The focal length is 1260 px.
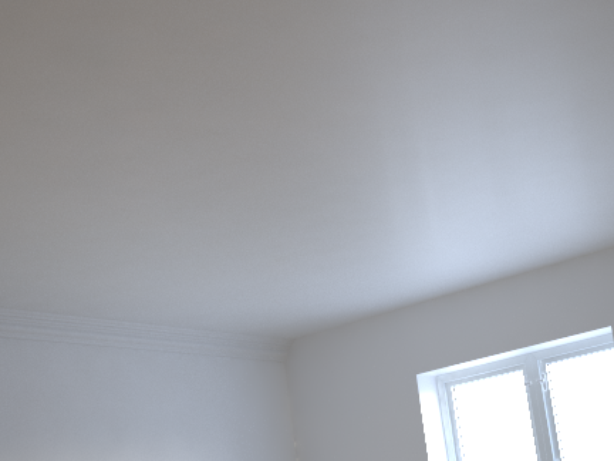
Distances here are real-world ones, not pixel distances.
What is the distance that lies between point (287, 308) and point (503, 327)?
1.16 m

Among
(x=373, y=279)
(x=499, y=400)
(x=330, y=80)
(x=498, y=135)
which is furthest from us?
(x=499, y=400)

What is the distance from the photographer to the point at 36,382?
6098 millimetres

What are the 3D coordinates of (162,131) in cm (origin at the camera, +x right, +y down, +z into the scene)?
(-46, -31, 406)

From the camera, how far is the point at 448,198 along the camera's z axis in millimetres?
5161

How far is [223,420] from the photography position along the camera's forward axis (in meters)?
7.05

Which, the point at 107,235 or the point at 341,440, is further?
the point at 341,440

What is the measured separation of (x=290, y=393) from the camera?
7549 millimetres

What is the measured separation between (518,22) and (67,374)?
136 inches

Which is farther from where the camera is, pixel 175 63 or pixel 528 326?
pixel 528 326

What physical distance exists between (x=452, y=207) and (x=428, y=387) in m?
2.02

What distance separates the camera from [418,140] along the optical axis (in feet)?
14.6

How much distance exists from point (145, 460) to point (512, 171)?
2.69 metres

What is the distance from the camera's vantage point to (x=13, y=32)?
3.28 meters

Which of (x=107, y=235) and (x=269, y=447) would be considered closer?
(x=107, y=235)

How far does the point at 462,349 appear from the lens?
6.83 meters

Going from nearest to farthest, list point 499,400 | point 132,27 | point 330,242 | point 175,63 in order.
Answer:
point 132,27
point 175,63
point 330,242
point 499,400

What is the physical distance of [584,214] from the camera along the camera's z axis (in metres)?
5.66

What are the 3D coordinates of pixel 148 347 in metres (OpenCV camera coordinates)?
(-0.85, 0.63, 6.73)

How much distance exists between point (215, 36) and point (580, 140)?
1.76 metres

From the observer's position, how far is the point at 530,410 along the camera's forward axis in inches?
266

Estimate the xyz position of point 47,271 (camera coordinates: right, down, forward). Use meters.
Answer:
(-1.11, 0.18, 5.44)

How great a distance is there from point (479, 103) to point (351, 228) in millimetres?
1350
